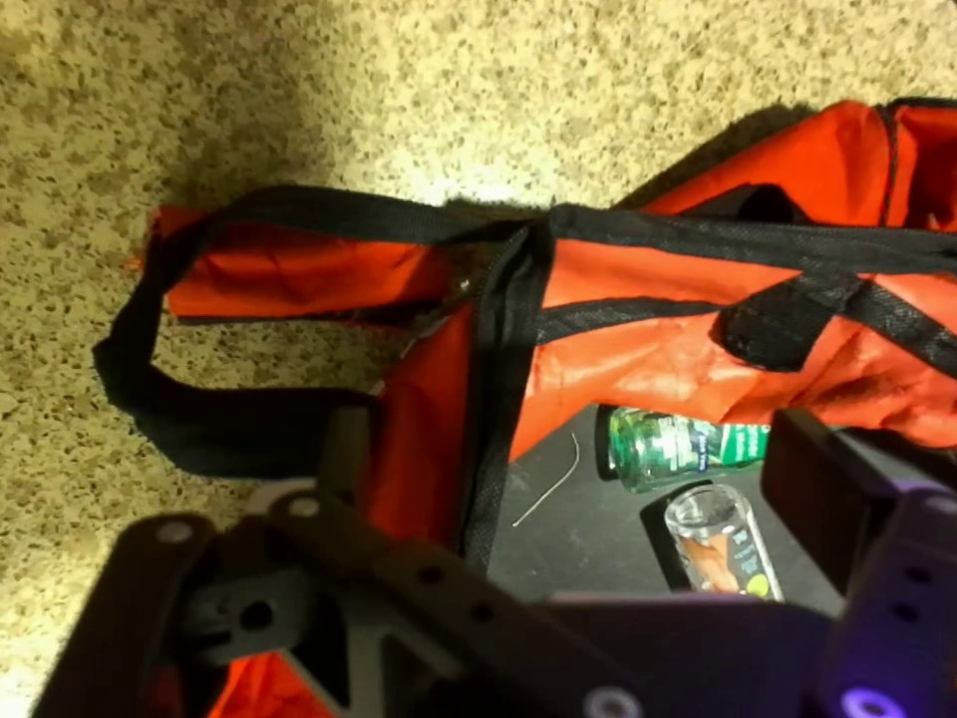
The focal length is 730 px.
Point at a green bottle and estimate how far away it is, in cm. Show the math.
Location: (667, 447)
Endpoints: (607, 447), (746, 464)
Size in pixels = √((746 − 607)² + (464 − 447)²) = 140 px
Actual size ≈ 5.8 cm
Depth = focal length × actual size ÷ size in pixels = 730 × 5.8 ÷ 140 = 30.2 cm
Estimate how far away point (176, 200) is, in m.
0.266
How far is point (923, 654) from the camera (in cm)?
7.7
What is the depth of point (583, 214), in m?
0.235
